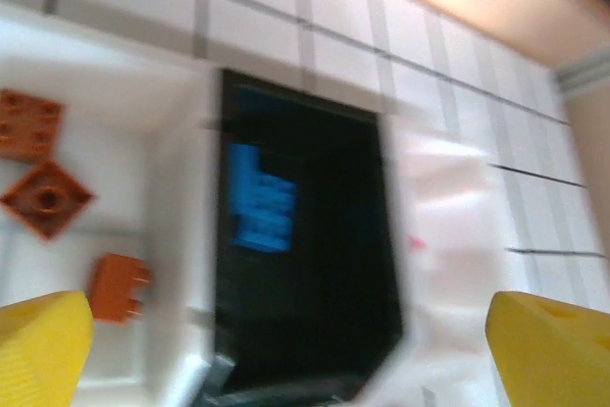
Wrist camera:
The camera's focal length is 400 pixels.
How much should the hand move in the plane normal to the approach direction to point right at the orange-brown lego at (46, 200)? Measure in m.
left 0.121 m, down 0.034 m
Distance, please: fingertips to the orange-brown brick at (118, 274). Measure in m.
approximately 0.133 m
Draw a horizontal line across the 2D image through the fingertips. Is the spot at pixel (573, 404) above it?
no
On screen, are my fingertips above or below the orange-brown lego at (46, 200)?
below
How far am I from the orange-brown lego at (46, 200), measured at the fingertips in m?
approximately 0.162 m
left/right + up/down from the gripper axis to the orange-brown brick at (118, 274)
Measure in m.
left 0.082 m, down 0.064 m
